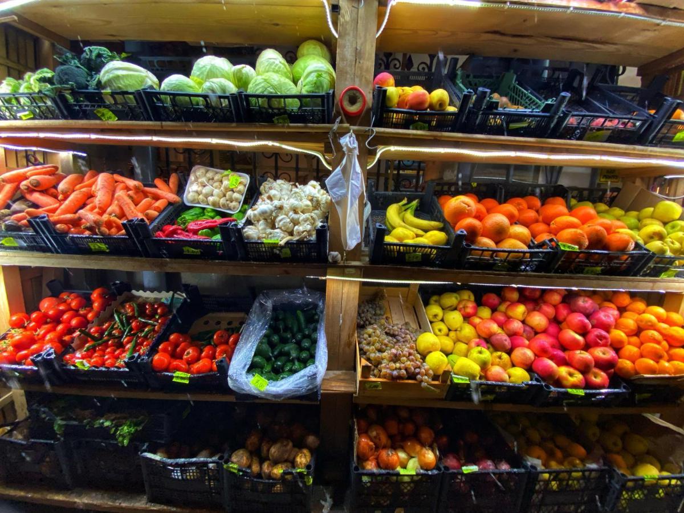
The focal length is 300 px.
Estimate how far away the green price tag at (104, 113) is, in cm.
138.2
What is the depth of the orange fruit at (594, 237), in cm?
150.3
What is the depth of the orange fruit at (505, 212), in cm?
163.5
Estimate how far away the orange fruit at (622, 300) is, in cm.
178.4
